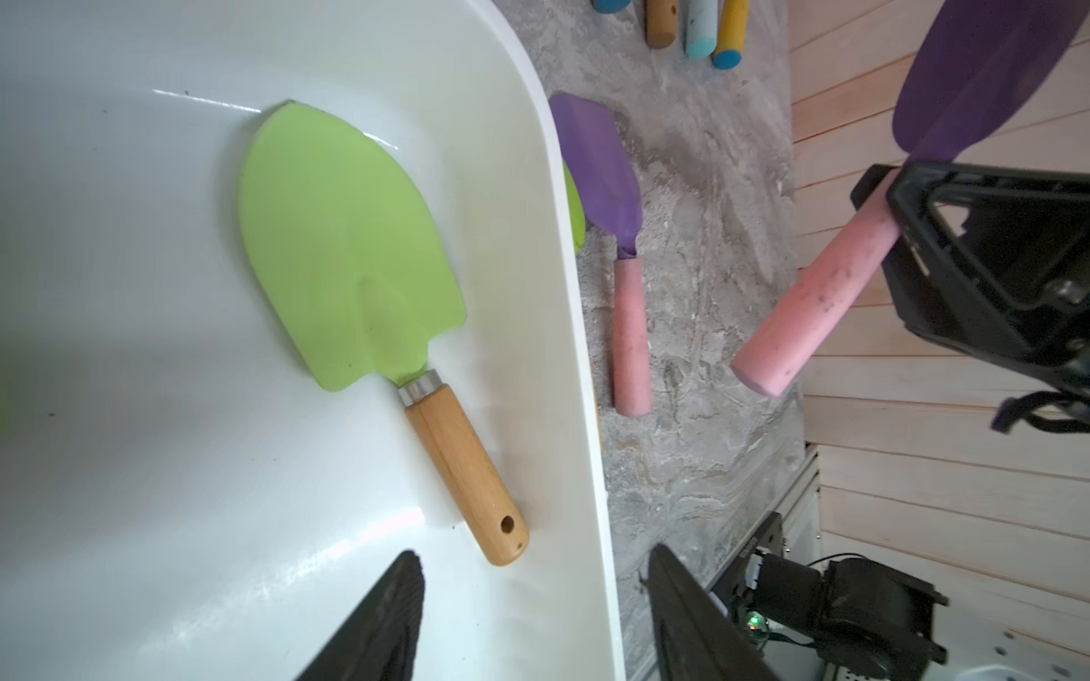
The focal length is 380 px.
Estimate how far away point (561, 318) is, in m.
0.14
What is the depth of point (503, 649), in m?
0.20
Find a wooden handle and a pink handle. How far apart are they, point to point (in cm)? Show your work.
Wooden handle: at (444, 431), depth ≈ 15.9 cm
Pink handle: at (770, 360), depth ≈ 16.2 cm
Difference in the image plane ≈ 14.0 cm
Depth difference = 16.2 - 15.9 = 0.3 cm
Distance = sqrt(difference in the image plane^2 + depth difference^2) = sqrt(14.0^2 + 0.3^2) = 14.0 cm
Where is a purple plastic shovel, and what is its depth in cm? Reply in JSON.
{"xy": [592, 147], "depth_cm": 23.4}
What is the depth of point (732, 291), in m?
0.41
